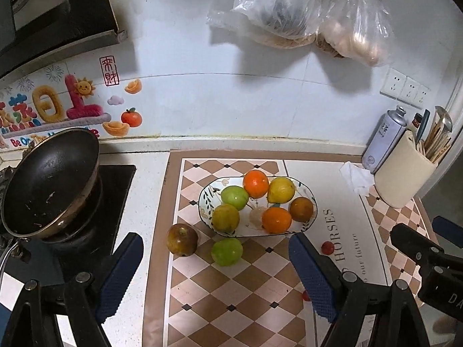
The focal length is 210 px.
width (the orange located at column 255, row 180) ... 2.2 inches
